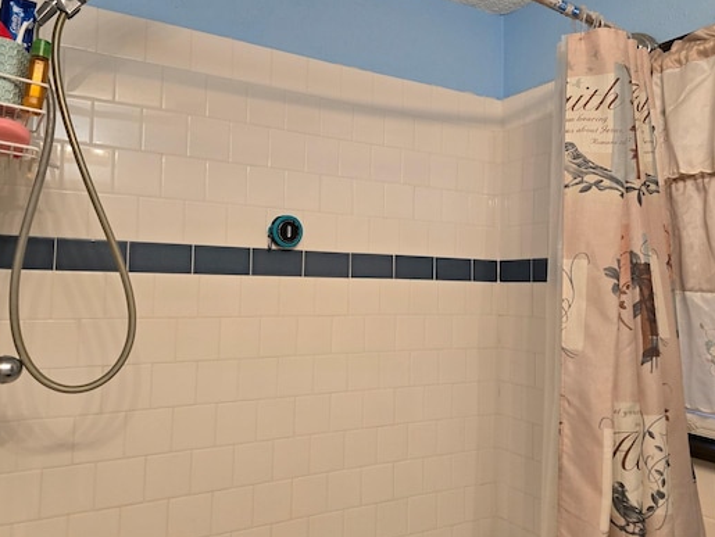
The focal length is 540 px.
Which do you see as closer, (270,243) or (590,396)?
(590,396)

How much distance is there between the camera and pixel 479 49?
1916 mm

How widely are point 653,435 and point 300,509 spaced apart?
3.08 feet

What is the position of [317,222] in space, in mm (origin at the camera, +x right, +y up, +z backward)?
(-118, 135, -1570)

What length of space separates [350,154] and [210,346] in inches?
27.4

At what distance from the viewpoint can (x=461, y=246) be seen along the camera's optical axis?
1845 mm

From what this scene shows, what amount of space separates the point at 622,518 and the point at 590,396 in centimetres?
26

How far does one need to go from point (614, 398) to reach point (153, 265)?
3.67ft

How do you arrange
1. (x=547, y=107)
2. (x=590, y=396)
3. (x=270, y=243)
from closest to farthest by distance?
(x=590, y=396), (x=270, y=243), (x=547, y=107)

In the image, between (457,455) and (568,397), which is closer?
(568,397)

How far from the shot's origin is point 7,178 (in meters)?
1.20

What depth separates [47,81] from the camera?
1024 millimetres

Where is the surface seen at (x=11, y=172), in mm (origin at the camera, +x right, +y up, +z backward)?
(-784, 218, -1206)

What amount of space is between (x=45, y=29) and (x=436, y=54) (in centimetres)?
118

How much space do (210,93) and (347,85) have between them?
43cm

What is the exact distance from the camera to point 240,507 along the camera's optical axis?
146 centimetres

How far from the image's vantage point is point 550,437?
1.21 m

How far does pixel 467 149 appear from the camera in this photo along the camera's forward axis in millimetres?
1861

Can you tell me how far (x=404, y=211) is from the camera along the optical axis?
1.73m

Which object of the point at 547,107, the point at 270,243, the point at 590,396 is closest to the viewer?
the point at 590,396

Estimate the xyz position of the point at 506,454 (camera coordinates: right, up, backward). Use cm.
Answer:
(50, -63, -184)

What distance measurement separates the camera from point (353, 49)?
1669 mm
